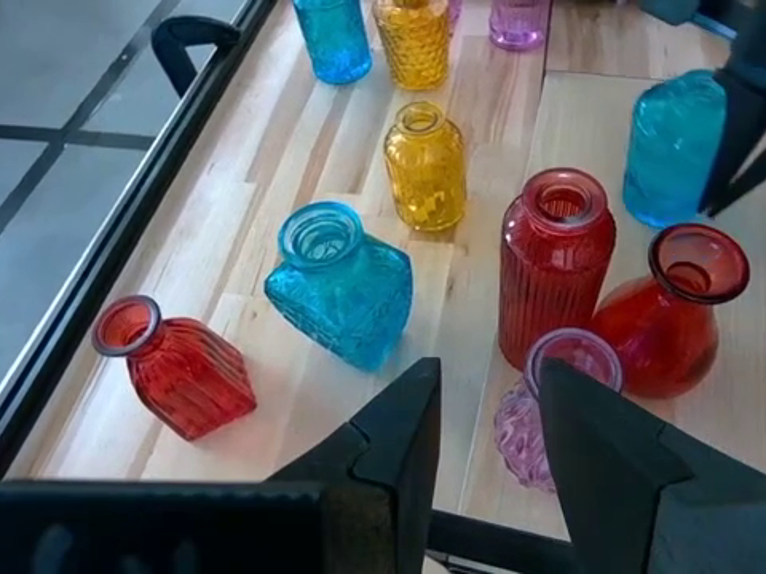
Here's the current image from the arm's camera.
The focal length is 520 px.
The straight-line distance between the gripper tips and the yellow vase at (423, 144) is 0.285 m.
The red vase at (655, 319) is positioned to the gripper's right.
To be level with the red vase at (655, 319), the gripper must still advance 0.138 m.
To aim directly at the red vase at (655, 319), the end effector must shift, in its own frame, down.
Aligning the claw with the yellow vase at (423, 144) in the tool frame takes 0.030 m left and 0.028 m up.
